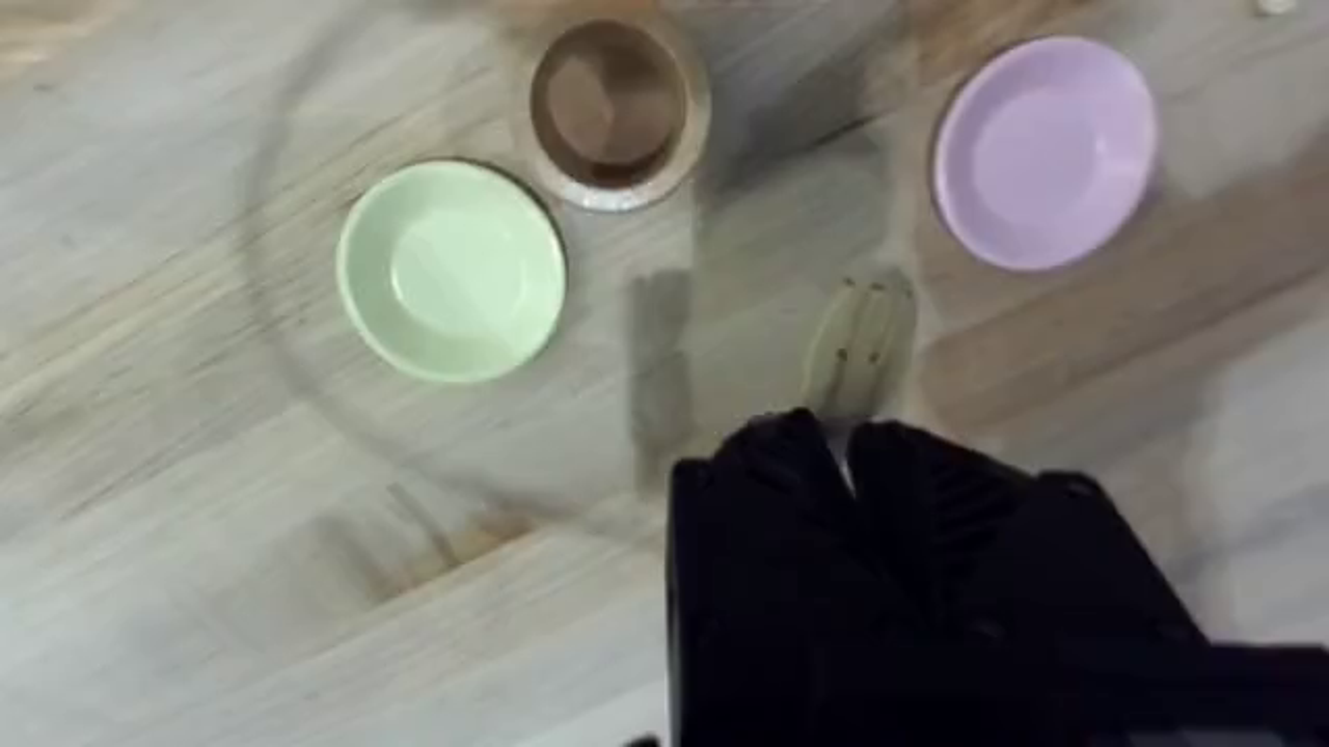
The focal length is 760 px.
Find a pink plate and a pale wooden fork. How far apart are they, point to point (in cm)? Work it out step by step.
Pink plate: pixel (1043, 150), depth ~ 27.2 cm
Pale wooden fork: pixel (856, 345), depth ~ 19.1 cm
Gap in the image plane ~ 11.5 cm
Depth gap = 27.2 - 19.1 = 8.1 cm
Distance = sqrt(gap in the image plane**2 + depth gap**2) = sqrt(11.5**2 + 8.1**2) = 14.1 cm
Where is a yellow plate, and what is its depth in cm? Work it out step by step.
Position in the image: (451, 272)
Edge pixels: (335, 270), (565, 270)
Apparent size = 565 - 335 = 230 px
Real size ~ 8.0 cm
Depth = focal length * real size / apparent size = 760 * 8.0 / 230 = 26.4 cm
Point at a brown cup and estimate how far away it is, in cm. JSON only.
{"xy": [607, 108], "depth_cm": 25.4}
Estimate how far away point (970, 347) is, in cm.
30.0
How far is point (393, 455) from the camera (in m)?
0.301
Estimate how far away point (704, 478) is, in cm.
16.8
